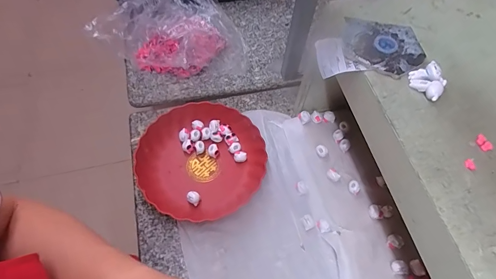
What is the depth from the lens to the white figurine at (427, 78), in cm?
37.2
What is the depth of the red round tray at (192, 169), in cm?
61.1
